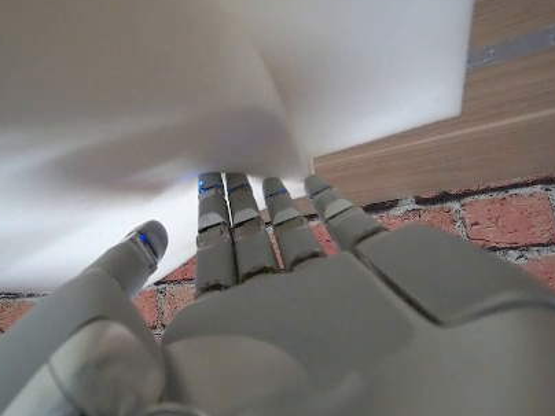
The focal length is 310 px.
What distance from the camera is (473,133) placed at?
0.989ft

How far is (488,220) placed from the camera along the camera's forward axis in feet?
1.45

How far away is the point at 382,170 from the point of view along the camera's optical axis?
0.35 metres

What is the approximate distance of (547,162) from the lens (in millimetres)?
398

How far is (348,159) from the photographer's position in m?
0.32

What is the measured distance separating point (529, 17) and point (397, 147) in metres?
0.13

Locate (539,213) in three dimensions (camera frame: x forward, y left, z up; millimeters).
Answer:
(436, -299, -5)

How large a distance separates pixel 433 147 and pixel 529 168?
0.16 metres

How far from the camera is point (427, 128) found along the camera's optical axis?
279 millimetres

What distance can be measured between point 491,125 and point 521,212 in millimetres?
198

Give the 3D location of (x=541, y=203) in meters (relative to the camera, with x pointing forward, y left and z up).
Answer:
(0.438, -0.303, 0.005)

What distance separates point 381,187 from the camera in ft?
1.32

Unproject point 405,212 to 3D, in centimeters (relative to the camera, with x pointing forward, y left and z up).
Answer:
(46.2, -16.6, -0.5)

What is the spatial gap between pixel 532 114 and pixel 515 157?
0.312 feet

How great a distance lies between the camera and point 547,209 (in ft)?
1.43

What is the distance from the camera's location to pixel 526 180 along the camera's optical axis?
1.461 feet

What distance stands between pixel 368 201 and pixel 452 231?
0.10 meters
